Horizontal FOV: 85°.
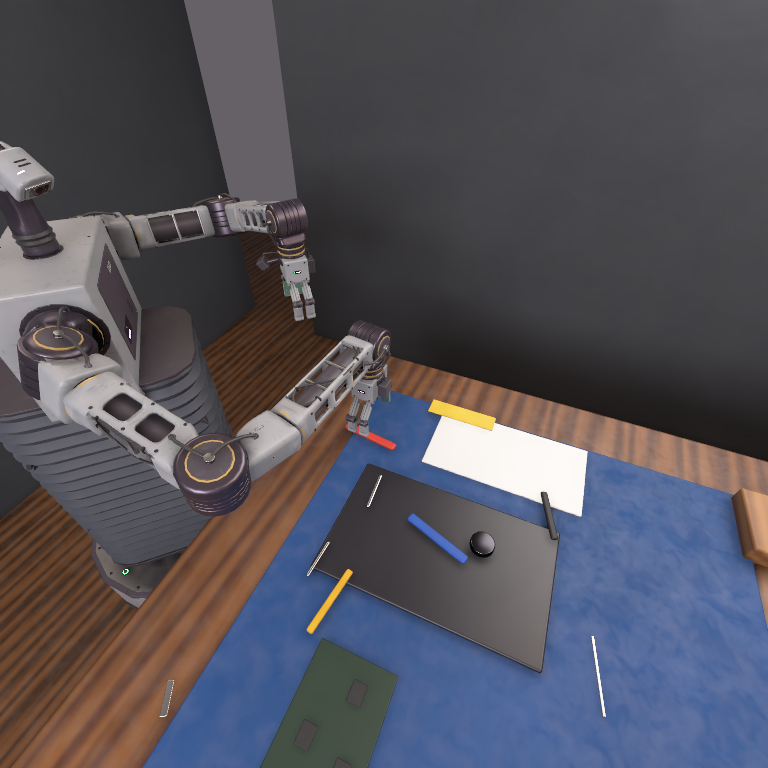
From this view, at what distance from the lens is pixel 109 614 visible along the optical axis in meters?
1.473

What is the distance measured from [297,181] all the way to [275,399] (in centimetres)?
110.0

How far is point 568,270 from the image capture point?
1791 mm

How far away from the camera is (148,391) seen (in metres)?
0.950

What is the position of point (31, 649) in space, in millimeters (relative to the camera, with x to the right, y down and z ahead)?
(-1171, 882, 1393)

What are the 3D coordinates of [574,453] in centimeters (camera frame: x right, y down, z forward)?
(48.4, 17.7, 106.6)

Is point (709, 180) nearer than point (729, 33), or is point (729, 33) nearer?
point (729, 33)

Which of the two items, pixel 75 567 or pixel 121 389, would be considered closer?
pixel 121 389

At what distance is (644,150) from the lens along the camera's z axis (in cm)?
143.6

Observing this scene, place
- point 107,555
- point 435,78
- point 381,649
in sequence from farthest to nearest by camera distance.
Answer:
1. point 435,78
2. point 107,555
3. point 381,649

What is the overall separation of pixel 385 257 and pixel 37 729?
2141 mm

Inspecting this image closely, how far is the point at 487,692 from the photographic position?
2.315 feet

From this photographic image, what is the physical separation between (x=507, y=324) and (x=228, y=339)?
5.517 feet

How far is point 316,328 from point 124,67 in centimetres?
146.0

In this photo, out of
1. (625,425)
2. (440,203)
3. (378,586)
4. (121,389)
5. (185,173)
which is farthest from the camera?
(185,173)

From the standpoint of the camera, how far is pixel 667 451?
109.1 cm

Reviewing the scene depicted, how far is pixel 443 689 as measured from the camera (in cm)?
70.8

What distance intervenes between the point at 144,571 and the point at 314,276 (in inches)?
64.30

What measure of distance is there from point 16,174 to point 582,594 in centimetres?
125.3

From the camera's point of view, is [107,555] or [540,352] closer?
[107,555]

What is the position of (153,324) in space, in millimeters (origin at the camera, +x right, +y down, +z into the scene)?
(-596, -154, 1083)

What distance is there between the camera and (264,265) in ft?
3.281

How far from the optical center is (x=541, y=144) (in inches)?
60.76
